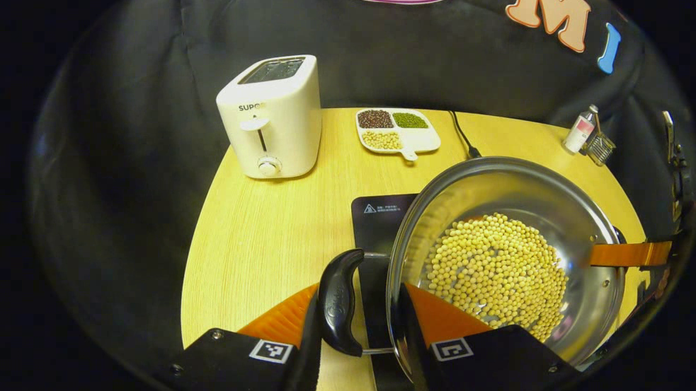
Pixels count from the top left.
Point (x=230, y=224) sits 28.9 cm from the camera.
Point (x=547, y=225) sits 19.5 cm from the camera.
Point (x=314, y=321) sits 10.3 cm from the camera.
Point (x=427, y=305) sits 10.5 cm from the camera.
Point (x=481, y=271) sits 18.2 cm from the camera.
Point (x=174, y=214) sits 42.7 cm from the camera.
